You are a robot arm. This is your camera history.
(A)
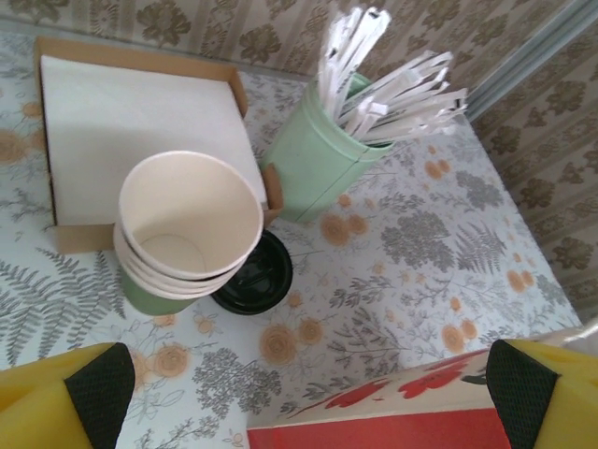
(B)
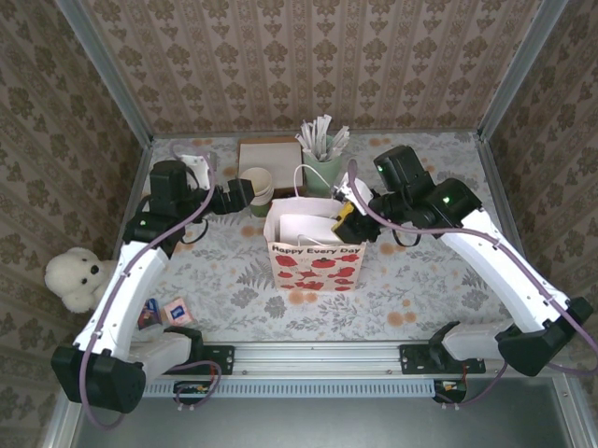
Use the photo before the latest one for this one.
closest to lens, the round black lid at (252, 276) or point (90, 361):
point (90, 361)
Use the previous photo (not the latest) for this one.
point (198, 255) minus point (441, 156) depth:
-37.5 centimeters
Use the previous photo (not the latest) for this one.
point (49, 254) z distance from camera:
31.7 centimeters
